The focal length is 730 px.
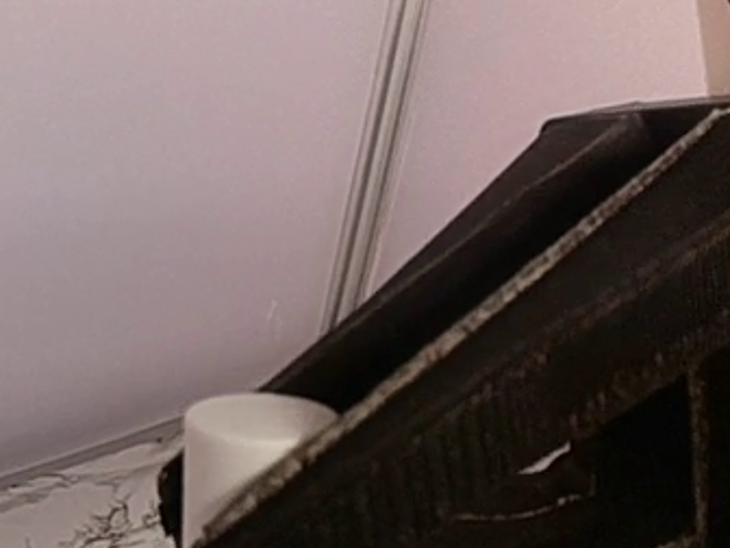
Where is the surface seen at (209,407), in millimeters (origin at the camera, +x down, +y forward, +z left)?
(13, 72, 16)

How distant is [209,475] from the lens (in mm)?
66

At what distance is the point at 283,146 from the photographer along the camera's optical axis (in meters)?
0.702

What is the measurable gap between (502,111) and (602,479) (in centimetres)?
66.6

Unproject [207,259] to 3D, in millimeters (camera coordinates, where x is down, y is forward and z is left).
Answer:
(-14, 678, 147)

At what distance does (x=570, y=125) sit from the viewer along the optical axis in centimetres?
10.4

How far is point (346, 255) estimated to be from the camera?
82.9cm

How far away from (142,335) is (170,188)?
14.0cm

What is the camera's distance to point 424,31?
756mm

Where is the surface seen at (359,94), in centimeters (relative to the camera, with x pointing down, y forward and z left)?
(-18.9, 76.3, 0.3)

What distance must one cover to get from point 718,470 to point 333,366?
0.150ft

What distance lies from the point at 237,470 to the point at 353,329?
0.96 inches

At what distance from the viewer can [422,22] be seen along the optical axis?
0.751 metres

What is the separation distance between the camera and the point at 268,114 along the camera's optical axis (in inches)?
26.40

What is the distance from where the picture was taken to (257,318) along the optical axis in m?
0.766

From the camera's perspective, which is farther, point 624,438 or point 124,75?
point 124,75

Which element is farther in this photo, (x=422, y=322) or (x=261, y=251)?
(x=261, y=251)

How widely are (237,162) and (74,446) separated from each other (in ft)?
0.997

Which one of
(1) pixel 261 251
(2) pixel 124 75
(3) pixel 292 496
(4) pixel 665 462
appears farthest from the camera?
(1) pixel 261 251

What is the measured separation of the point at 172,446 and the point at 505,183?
60.6cm

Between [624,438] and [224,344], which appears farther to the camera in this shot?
[224,344]

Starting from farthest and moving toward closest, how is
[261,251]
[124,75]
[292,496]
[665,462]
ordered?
1. [261,251]
2. [124,75]
3. [665,462]
4. [292,496]

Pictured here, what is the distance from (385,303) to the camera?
8.5cm
